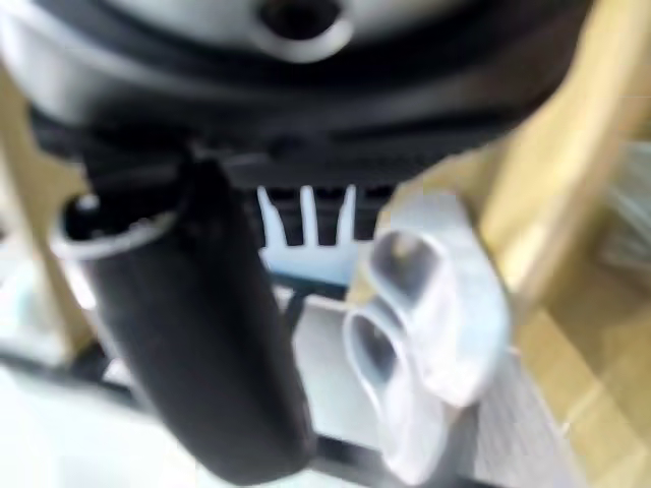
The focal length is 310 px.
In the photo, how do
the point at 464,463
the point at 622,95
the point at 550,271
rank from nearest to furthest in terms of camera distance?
1. the point at 622,95
2. the point at 550,271
3. the point at 464,463

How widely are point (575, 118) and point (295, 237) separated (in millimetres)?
141

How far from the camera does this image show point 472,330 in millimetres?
183

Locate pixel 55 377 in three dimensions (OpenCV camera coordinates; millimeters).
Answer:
(-266, 123, 301)

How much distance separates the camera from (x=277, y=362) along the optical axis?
70 mm

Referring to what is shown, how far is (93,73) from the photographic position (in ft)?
0.14

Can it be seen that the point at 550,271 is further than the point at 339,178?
Yes

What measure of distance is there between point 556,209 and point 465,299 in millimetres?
70

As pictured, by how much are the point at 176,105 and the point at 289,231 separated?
0.344ft

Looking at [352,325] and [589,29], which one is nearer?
[589,29]

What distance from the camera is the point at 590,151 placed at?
137mm

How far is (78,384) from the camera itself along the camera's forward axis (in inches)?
11.71

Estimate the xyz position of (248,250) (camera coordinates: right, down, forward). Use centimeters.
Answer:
(-1.5, -0.1, 6.1)

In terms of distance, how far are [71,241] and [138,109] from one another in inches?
0.96

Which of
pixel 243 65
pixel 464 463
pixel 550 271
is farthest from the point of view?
pixel 464 463

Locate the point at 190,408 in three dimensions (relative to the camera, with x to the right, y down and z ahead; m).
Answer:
(-0.028, 0.032, 0.064)

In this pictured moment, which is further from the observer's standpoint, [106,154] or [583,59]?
[583,59]

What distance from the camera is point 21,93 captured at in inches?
7.90

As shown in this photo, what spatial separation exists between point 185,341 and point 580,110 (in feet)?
0.59

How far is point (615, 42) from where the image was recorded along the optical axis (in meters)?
0.12

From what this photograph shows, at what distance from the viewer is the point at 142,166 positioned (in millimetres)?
52

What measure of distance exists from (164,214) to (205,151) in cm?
1.4

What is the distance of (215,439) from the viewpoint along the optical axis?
6.9 centimetres
